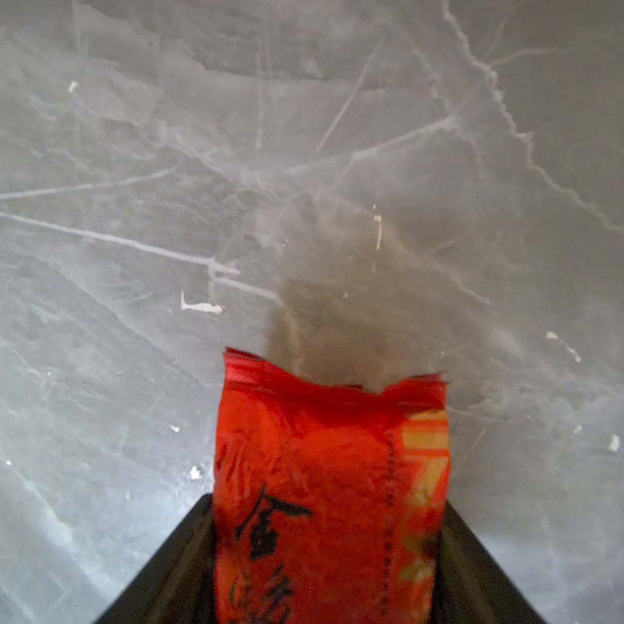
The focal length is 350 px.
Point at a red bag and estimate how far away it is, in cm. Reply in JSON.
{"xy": [308, 494], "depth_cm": 7.7}
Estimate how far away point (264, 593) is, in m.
0.075
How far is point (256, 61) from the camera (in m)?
0.099
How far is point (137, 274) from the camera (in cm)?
10.7
